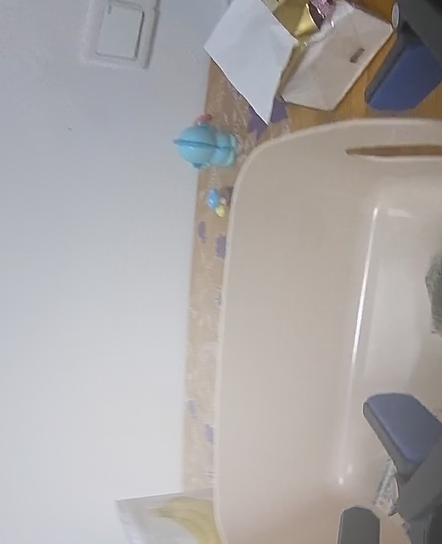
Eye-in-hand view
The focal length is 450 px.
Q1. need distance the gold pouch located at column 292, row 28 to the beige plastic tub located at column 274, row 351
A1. Just about 0.241 m.

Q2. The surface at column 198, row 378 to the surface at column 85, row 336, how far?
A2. 0.161 m

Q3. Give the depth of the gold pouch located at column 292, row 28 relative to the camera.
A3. It's roughly 0.305 m from the lens.

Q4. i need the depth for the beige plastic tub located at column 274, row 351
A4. Somewhere near 0.316 m.

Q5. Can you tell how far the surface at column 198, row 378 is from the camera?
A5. It's about 0.609 m away.

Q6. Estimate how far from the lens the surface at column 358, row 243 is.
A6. About 0.328 m from the camera.

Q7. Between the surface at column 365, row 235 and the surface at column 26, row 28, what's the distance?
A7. They're about 0.461 m apart.

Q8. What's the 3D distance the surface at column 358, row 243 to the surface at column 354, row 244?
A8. That's roughly 0.004 m.

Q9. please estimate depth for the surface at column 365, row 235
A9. The depth is 0.325 m.

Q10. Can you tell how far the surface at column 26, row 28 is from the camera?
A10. That's 0.460 m.

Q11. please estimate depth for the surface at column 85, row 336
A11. It's 0.572 m away.

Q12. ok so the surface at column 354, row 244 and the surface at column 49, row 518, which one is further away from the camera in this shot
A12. The surface at column 49, row 518 is deeper.

